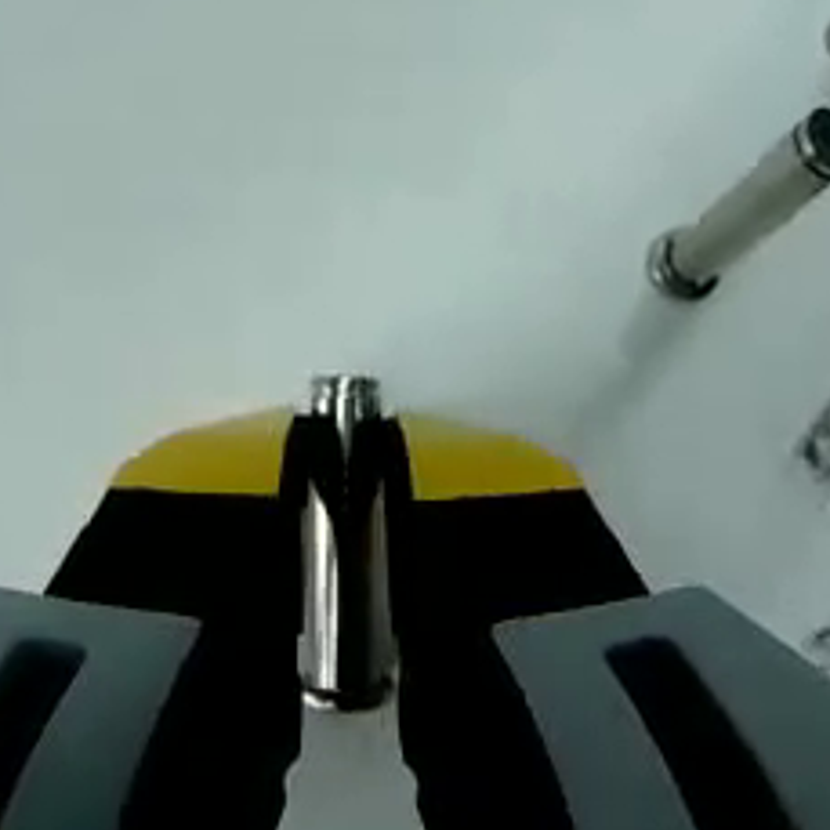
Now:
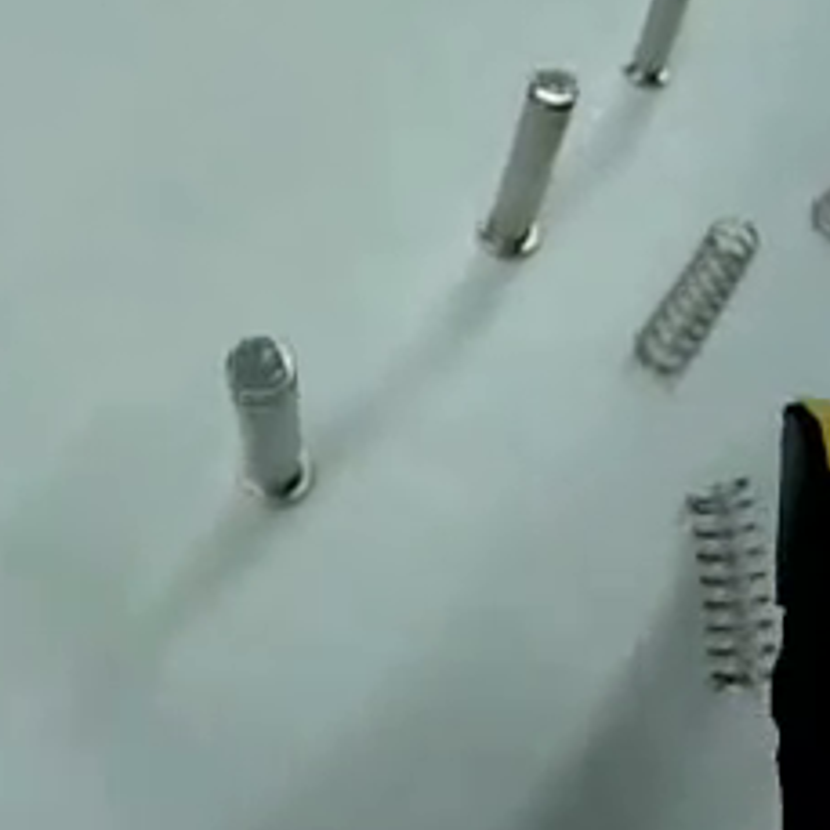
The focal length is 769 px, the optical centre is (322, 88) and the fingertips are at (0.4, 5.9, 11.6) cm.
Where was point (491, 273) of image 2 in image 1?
[662, 319]
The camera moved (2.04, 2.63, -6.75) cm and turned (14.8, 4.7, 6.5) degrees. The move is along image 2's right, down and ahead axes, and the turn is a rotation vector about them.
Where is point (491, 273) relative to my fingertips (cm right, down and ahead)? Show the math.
Same point in image 1: (662, 319)
Lens distortion: noticeable, but triangulation still works here
With the camera's turn undone = (662, 319) rotated by (-14.8, -4.7, -6.5) degrees = (659, 504)
Shift in y = 504 − 273 = 231 px
Pixels from centre = 504 − 88 = 416 px
Depth = (focal length × move down − pixels from centre × move ahead) ÷ shift = (769 × 2.63 − 416 × (-6.75)) ÷ 231 = (2022.47 − (-2808)) ÷ 231 = 4830.47 ÷ 231 = 20.9 cm
Right of the camera ≈ 4.8 cm
Down from the camera ≈ 5.2 cm
From the fingertips = (right, down, depth) − fingertips = (4.8, 5.2, 20.9) − (0.4, 5.9, 11.6) = (4.4, -0.7, 9.3) cm
Would closing now pinch that exact spot? no
